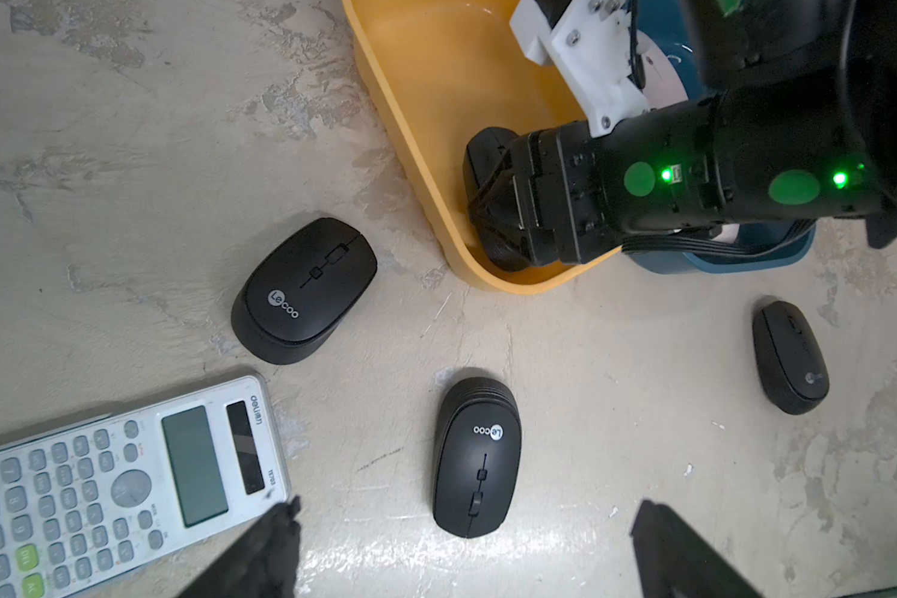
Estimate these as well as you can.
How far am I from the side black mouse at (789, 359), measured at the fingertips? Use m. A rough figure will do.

0.39 metres

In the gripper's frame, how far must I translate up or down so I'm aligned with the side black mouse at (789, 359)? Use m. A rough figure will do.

down 0.12 metres

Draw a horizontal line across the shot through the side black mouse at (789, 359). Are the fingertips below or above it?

below

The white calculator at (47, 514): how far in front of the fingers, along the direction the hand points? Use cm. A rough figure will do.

7 centimetres

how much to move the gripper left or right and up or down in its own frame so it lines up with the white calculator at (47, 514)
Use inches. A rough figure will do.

left 9 inches / down 4 inches

